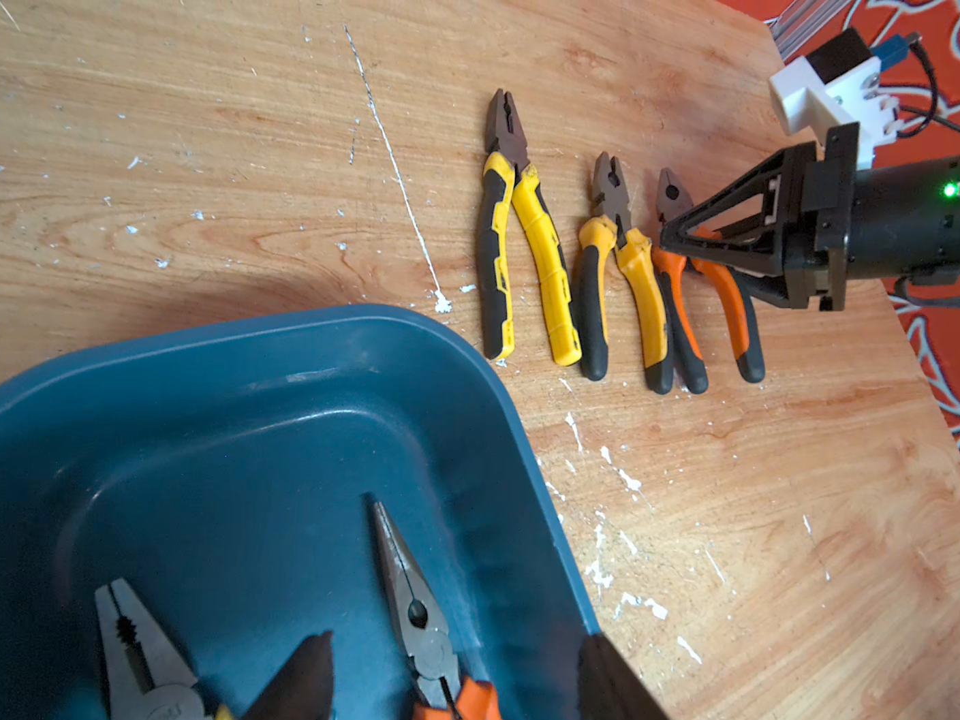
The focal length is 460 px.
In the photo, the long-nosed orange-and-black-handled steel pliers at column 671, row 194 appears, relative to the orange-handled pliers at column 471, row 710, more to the right.
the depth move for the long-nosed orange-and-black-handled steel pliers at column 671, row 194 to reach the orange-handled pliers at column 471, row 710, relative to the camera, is closer
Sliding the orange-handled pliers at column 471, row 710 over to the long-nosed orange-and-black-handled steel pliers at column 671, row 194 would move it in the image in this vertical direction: up.
